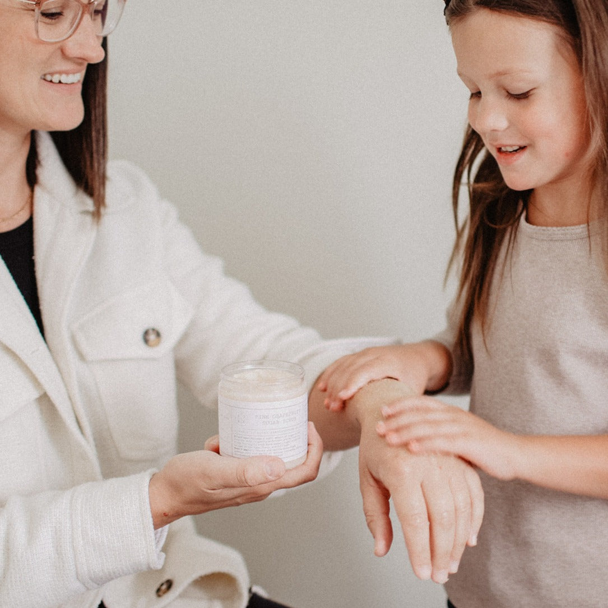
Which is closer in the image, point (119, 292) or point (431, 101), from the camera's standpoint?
point (119, 292)

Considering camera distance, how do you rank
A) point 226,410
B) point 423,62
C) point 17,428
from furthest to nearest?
point 423,62, point 17,428, point 226,410

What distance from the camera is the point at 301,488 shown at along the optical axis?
1.64 meters

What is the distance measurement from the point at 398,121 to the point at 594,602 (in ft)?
3.16

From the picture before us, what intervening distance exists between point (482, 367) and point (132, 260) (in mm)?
600

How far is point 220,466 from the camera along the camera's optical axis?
801mm

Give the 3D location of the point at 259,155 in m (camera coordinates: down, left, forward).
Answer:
(-0.33, 0.10, 1.54)

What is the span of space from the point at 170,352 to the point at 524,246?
0.61 metres

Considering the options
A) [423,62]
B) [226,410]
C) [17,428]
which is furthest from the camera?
[423,62]

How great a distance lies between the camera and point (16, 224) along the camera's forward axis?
1.13m

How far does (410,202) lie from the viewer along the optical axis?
1.52 m

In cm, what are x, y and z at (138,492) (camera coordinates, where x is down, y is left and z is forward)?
(23, 21, 88)

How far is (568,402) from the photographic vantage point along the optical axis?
0.96 meters

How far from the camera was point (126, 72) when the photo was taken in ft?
4.95

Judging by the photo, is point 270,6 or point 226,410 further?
point 270,6

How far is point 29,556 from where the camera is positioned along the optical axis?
852mm

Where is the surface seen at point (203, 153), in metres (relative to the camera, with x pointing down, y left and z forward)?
(-0.33, 0.22, 1.56)

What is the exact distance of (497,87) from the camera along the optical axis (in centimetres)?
91

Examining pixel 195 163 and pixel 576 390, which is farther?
pixel 195 163

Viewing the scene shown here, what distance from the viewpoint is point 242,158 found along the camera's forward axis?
5.09ft

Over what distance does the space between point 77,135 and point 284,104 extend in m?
0.48

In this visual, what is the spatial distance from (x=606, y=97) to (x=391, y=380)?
481 millimetres

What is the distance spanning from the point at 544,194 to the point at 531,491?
43 centimetres
